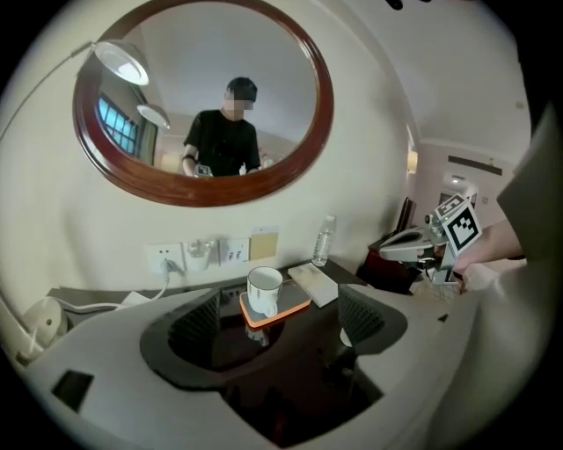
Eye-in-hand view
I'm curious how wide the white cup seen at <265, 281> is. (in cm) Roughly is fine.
6 centimetres
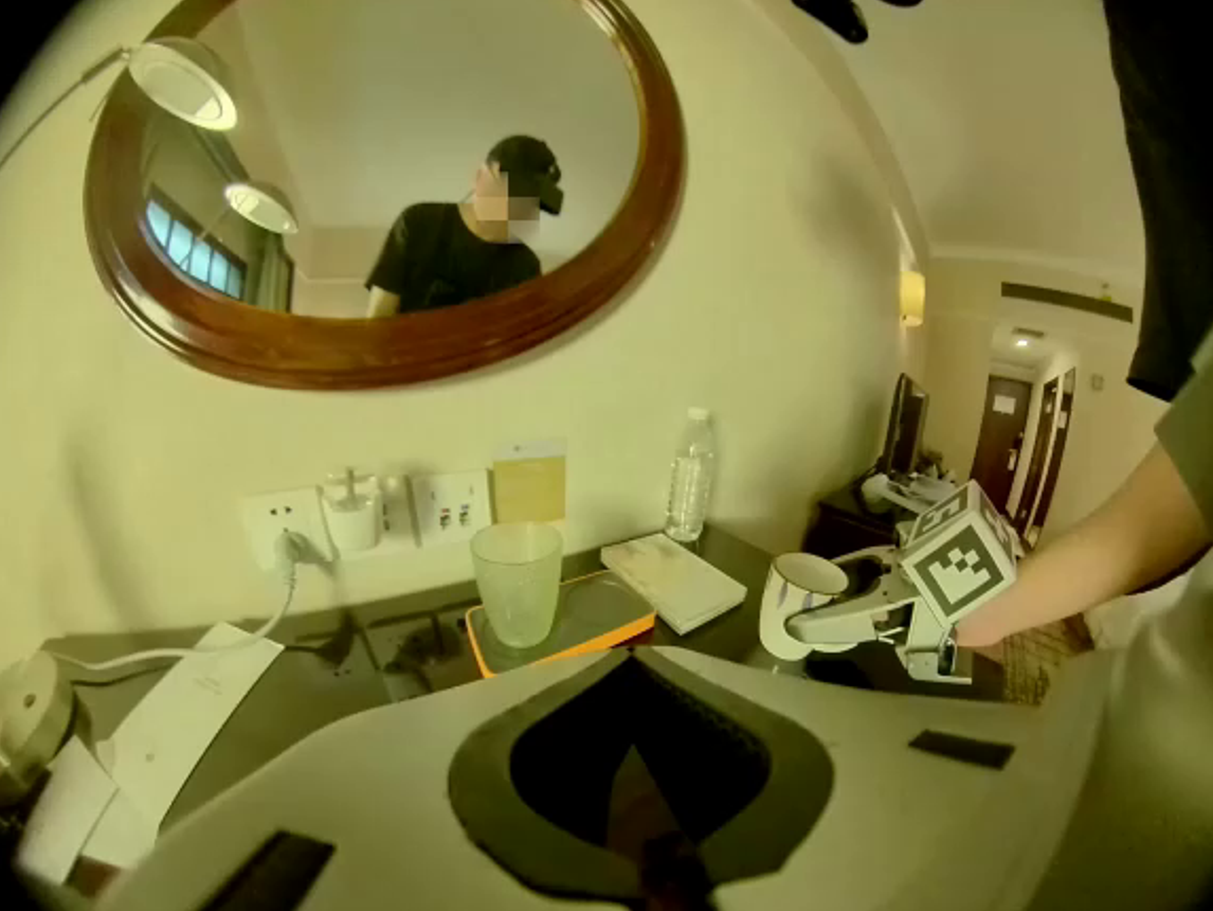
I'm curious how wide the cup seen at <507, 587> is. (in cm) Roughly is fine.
6 centimetres
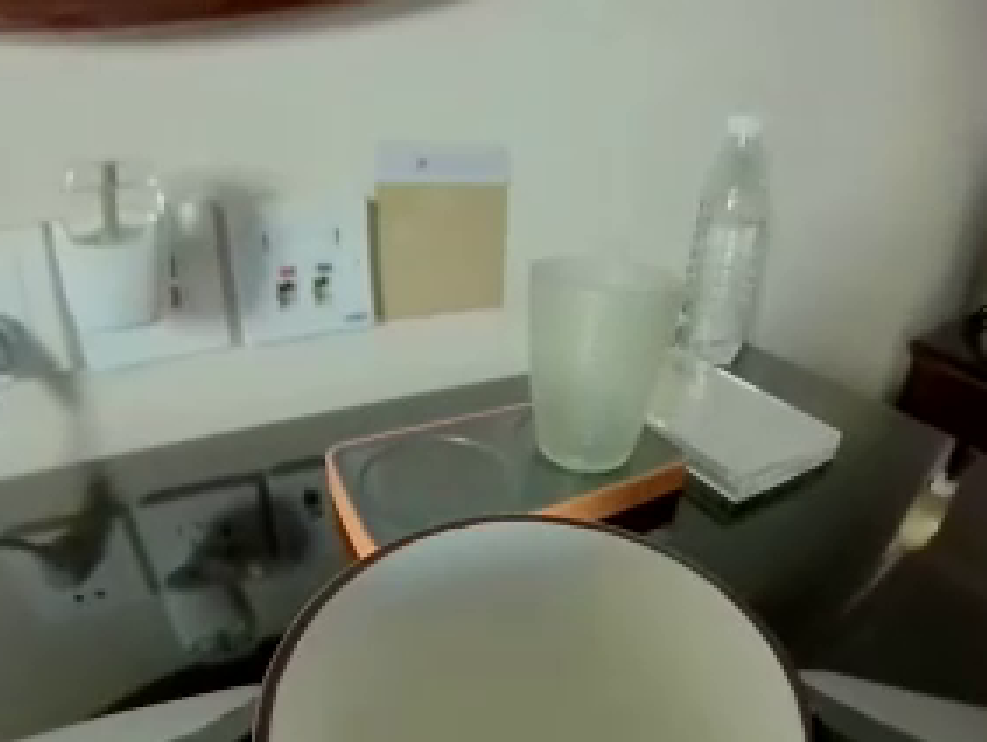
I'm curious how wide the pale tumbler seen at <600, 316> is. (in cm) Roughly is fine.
6 centimetres
